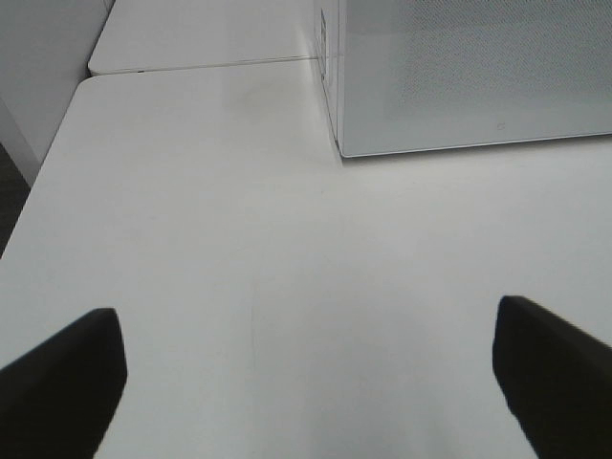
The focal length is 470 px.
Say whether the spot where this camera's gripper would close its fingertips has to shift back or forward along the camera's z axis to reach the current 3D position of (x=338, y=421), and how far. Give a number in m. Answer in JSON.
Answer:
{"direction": "forward", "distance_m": 0.227}

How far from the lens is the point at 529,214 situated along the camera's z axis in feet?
1.542

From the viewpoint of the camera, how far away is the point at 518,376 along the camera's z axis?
109mm

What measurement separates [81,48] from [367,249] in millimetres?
529

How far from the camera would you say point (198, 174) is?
537mm

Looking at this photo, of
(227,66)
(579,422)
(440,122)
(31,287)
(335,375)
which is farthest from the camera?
(227,66)

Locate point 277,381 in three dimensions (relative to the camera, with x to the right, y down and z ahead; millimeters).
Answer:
(-21, 135, 370)

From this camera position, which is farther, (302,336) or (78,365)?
(302,336)

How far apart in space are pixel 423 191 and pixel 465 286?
0.119 m

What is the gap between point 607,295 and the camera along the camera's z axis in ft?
1.333

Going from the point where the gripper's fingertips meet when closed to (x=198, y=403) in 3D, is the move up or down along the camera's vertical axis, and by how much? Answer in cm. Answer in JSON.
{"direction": "down", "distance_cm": 11.7}

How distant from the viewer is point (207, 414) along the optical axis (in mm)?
356

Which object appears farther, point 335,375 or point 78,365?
point 335,375

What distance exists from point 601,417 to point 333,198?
0.422 meters

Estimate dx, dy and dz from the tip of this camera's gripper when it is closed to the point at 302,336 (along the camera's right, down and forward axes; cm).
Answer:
(-0.1, 7.5, 27.4)

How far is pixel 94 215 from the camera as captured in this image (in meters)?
0.501

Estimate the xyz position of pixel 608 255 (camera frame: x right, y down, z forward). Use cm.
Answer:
(27.6, 4.3, 43.3)

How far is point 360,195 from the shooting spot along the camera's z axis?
0.501 meters

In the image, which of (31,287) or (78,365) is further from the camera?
(31,287)

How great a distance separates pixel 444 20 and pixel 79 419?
409 mm

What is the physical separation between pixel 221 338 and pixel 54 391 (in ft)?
1.043

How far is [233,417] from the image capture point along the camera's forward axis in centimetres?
35.4

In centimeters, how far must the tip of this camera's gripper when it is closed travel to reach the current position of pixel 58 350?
5.5

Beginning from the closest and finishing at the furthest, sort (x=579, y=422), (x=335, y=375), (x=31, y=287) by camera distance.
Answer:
(x=579, y=422) < (x=335, y=375) < (x=31, y=287)

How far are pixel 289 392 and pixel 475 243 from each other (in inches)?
8.76

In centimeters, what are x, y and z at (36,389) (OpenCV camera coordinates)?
(-4.7, 3.2, 8.5)

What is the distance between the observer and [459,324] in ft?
1.296
